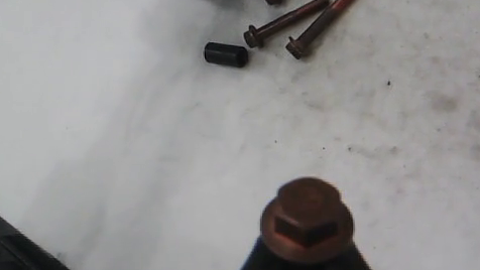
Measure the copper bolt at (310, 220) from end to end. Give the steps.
True size: about 1.9 cm
Opposite edges: (265, 243), (344, 203)
Size in pixels = sqrt((344 - 265)^2 + (243 - 203)^2) = 89 px
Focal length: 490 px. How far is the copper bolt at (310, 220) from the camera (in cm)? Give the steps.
Depth = focal length * true size / size in pixels = 490 * 1.9 / 89 = 10.5 cm
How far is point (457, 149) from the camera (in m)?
0.326
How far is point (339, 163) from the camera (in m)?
0.359
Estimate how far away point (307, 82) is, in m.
0.383
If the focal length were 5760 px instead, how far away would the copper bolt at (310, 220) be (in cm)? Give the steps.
Depth = focal length * true size / size in pixels = 5760 * 1.9 / 89 = 123.0 cm
